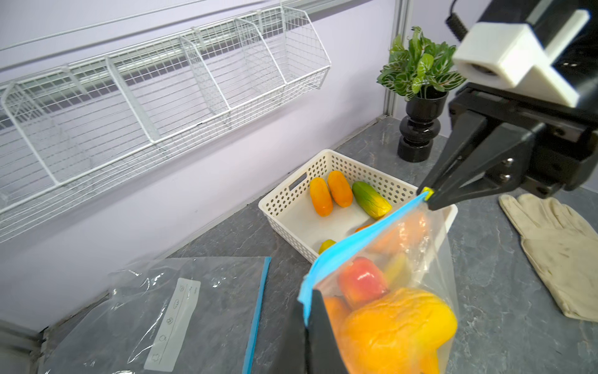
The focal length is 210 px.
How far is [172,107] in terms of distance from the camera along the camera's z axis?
1.388 feet

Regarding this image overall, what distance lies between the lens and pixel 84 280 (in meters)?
0.48

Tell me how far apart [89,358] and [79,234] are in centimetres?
22.3

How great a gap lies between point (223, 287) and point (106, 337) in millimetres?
237

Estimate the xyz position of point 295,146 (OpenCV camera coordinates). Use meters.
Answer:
(-0.021, -0.115, 0.680)

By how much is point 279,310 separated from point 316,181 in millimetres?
295

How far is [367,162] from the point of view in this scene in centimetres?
66.4

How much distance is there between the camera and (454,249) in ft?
1.43

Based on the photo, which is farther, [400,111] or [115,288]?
[400,111]

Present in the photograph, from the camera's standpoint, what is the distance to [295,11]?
460mm

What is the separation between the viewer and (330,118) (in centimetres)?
72.0

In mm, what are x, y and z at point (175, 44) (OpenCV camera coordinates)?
(-219, -227, 364)

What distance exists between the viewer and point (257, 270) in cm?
47.1

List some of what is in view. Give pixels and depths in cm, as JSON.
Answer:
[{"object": "spare empty bag", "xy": [181, 307], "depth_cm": 43.3}, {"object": "yellow-green slider", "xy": [427, 193], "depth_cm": 17.9}]

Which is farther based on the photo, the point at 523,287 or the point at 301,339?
the point at 523,287

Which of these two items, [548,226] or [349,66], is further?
[349,66]

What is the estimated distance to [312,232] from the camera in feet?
1.68
